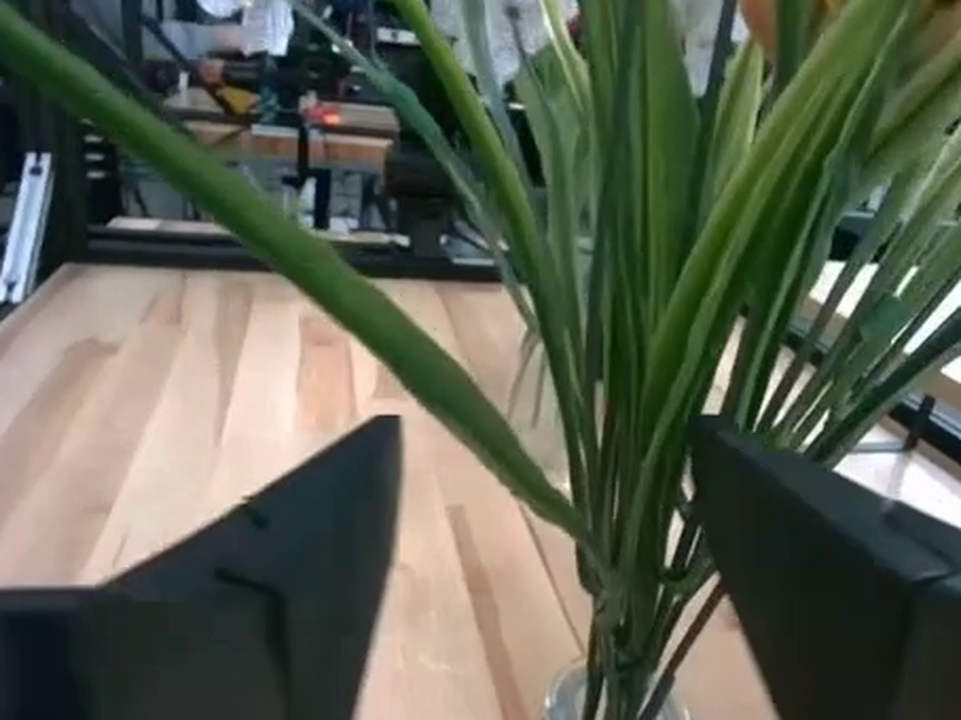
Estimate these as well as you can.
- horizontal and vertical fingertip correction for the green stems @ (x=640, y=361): 0.6 inches to the right; 0.3 inches up
